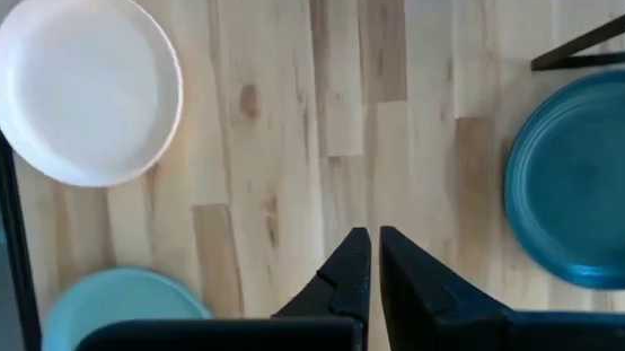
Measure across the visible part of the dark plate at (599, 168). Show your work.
Actual span ≈ 19.2 cm
Edge pixels: (599, 73), (599, 288)
Span in the image = 288 − 73 = 215 px
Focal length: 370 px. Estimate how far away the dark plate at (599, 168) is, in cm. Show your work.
Depth = focal length × actual span ÷ span in the image = 370 × 19.2 ÷ 215 = 33.0 cm
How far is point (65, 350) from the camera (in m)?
0.388
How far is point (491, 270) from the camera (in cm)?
36.6
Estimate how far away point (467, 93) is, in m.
0.346
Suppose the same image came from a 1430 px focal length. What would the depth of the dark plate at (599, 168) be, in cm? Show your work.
Depth = focal length × actual span ÷ span in the image = 1430 × 19.2 ÷ 215 = 127.7 cm
